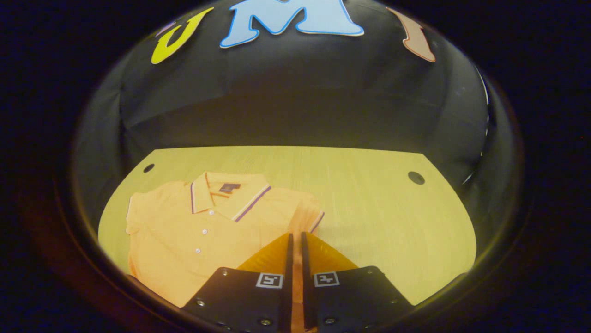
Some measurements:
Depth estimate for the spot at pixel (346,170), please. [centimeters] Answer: Looks like 32.1 cm.
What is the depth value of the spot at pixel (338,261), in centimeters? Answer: 8.3 cm.
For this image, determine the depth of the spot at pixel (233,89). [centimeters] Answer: I'd say 29.6 cm.
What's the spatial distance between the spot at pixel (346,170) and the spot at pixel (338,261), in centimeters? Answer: Straight line: 26.2 cm.
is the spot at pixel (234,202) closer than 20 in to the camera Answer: Yep.
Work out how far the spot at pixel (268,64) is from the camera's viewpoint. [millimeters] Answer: That's 252 mm.
